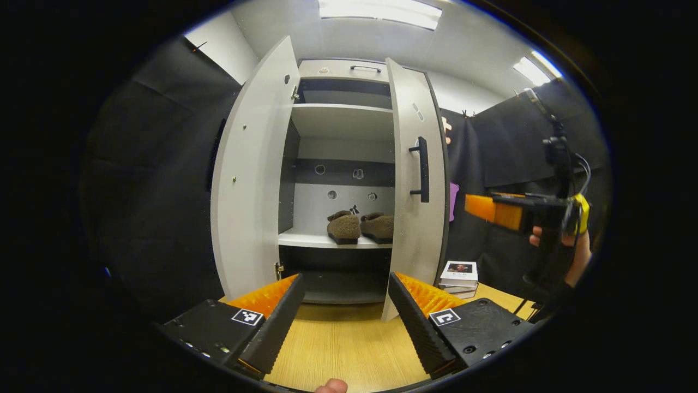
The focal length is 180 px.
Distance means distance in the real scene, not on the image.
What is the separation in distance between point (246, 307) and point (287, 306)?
3.1cm

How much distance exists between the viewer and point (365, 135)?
70.7 centimetres

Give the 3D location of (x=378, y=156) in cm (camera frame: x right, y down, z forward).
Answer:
(14.2, -22.7, 77.2)

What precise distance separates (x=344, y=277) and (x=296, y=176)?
0.52m

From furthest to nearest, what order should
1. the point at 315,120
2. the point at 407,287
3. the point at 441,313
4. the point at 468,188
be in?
1. the point at 468,188
2. the point at 315,120
3. the point at 407,287
4. the point at 441,313

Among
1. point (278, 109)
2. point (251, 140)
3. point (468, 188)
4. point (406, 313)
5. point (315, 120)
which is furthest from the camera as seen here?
point (468, 188)

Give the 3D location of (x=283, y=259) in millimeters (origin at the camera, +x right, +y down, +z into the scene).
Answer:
(-215, 226, 526)

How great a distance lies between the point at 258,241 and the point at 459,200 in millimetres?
1157

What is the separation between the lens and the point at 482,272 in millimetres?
985

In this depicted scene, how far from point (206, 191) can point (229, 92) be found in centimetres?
79.2

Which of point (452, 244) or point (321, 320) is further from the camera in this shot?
point (452, 244)

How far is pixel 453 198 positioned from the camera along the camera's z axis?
38.79 inches

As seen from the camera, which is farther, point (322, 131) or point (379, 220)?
point (322, 131)

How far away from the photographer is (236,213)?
25.2 cm

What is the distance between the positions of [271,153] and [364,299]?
1.745 ft

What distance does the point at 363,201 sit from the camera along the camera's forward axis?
76.3 centimetres

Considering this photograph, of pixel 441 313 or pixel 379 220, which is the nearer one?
pixel 441 313

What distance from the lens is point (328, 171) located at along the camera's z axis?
2.461 ft

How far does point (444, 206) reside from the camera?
44.2cm

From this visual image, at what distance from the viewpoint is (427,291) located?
0.11 metres

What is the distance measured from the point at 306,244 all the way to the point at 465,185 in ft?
3.62

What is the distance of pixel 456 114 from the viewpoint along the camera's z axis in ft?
3.26

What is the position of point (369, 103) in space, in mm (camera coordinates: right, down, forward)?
(96, -487, 664)
